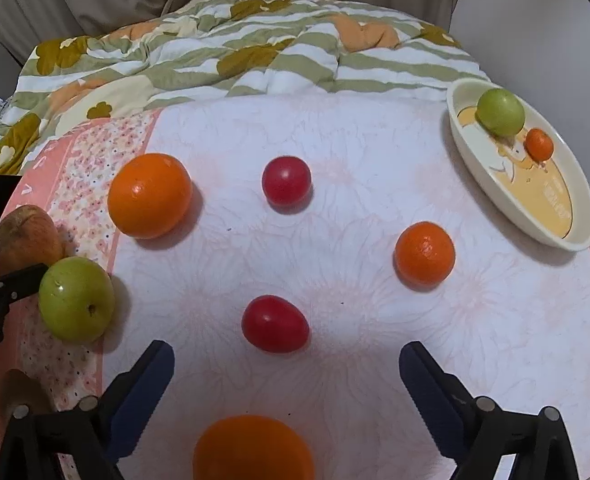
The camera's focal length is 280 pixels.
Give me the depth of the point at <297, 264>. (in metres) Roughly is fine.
Around 0.17 metres.

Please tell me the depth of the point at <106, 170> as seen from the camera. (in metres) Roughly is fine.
That's 0.20 metres.

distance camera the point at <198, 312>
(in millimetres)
153 millimetres from the camera.

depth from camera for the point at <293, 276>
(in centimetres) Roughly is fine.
The camera is 16 centimetres from the point at <293, 276>.

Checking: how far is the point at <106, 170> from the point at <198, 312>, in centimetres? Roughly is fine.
About 16 centimetres.

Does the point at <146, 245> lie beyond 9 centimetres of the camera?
yes

